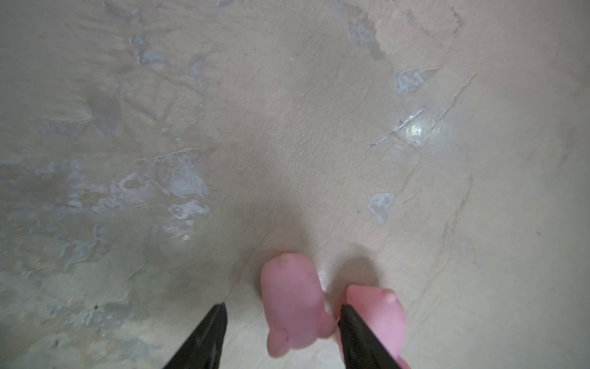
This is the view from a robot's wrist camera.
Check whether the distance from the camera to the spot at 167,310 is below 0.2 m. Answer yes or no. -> Yes
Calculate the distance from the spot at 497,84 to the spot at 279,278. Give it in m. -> 0.170 m
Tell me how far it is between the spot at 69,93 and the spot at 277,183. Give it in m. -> 0.108 m
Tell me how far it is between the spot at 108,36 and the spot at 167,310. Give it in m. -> 0.132 m
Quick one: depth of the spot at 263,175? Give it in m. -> 0.112 m
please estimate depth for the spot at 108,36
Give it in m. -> 0.099 m
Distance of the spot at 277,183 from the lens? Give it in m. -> 0.114 m
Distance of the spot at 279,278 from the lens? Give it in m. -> 0.094 m
